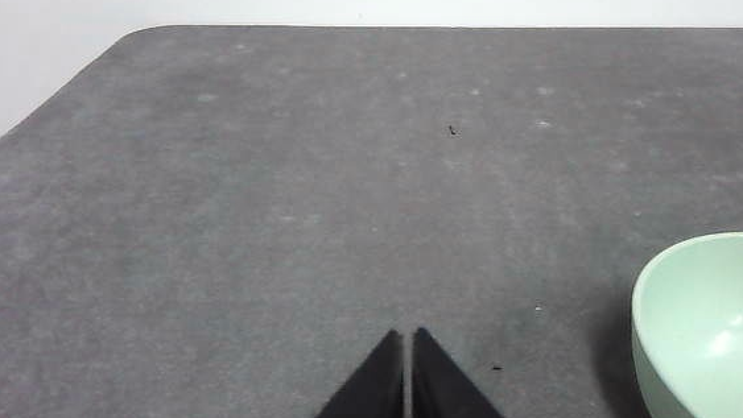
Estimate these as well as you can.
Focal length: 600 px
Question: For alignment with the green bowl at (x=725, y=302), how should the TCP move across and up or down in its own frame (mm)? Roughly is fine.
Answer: 141 millimetres right, then 66 millimetres down

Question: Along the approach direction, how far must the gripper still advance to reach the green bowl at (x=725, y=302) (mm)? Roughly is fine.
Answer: Approx. 133 millimetres

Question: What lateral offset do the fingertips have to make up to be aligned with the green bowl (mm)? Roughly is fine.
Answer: 141 millimetres right

